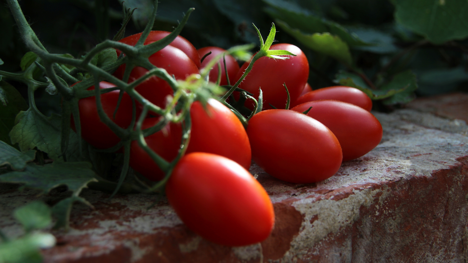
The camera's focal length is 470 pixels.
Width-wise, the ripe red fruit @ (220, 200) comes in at 3.8 cm.
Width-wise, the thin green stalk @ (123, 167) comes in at 0.3 cm.
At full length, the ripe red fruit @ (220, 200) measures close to 5.5 cm.
